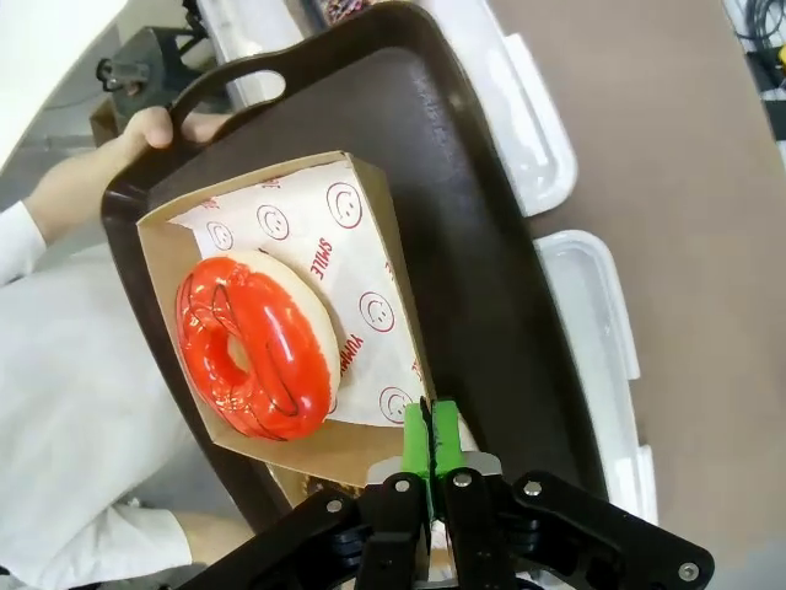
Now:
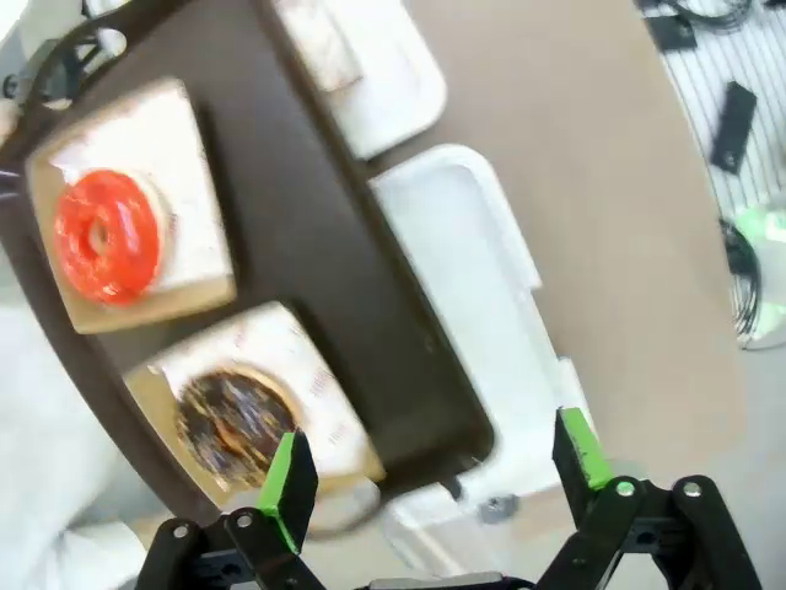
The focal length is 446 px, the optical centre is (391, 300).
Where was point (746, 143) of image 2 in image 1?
out of view
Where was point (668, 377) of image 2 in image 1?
[734, 469]
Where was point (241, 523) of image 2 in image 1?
on the gripper
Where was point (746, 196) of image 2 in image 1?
out of view
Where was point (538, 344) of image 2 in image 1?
[624, 428]
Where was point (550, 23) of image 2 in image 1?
[685, 112]
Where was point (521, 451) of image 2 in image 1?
hidden
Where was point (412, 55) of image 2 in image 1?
[549, 132]
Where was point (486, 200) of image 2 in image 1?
[603, 290]
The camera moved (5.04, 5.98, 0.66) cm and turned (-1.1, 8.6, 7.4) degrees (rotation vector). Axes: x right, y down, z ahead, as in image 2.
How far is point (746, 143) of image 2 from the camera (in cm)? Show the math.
Same point in image 1: out of view, so can't triangulate
Estimated depth ~ 50.2 cm
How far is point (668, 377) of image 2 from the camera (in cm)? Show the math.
Same point in image 1: (734, 469)
Lens distortion: too large to triangulate
Estimated depth ~ 50.8 cm
